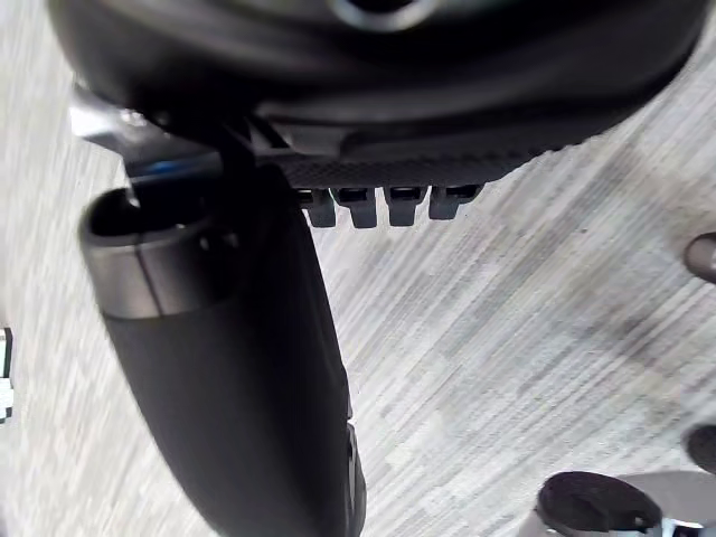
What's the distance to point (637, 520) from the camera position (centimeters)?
Approximately 20 cm.
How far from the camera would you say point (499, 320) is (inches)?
Around 23 in.
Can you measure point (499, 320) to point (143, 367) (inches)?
Roughly 24 in in a straight line.
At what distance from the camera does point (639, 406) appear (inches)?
Its depth is about 19 in.
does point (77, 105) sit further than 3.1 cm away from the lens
Yes
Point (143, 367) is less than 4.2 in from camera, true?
Yes
